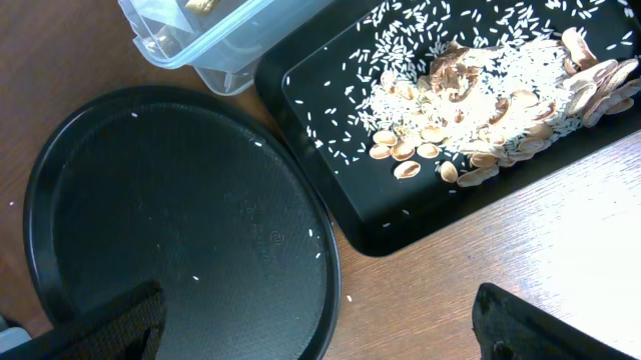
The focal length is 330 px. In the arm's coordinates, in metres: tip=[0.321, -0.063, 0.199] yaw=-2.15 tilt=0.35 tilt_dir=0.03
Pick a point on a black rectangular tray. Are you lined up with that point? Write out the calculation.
Black rectangular tray: pixel (413, 205)
Where the gripper would land: (365, 186)
Offset right in the picture ≈ 0.042 m
Offset up in the picture ≈ -0.015 m
Picture right, in the arm's axes = (cos(yaw), sin(yaw)) = (cos(-2.15), sin(-2.15)) = (-0.547, -0.837)
Picture up, in the arm's axes = (-sin(yaw), cos(yaw)) = (0.837, -0.547)
Move = offset right × picture right + offset up × picture up = 0.042 × (-0.547, -0.837) + (-0.015) × (0.837, -0.547) = (-0.036, -0.027) m
Target = tip + move = (0.321, -0.063) + (-0.036, -0.027) = (0.285, -0.090) m
Length of the move = √((-0.036)² + (-0.027)²) = 0.045 m
Lined up (within 0.02 m)? 0.045 ≥ 0.02, so no
